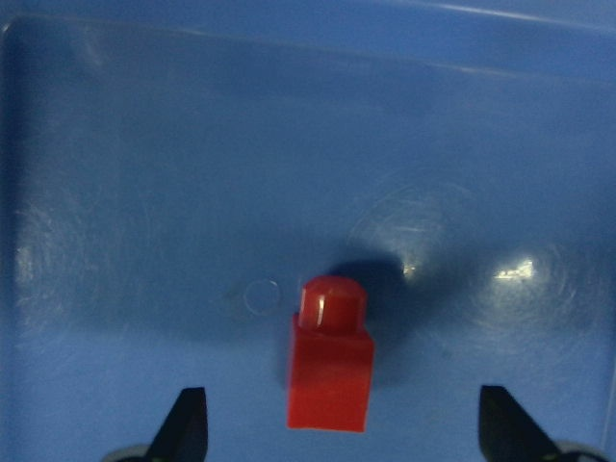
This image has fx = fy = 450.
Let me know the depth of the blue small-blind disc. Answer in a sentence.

I can't find the blue small-blind disc in this picture.

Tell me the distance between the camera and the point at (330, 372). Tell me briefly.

Approximately 17.1 centimeters.

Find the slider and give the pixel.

I can't see the slider here.

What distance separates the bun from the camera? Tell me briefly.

I can't tell, because I don't see any bun.

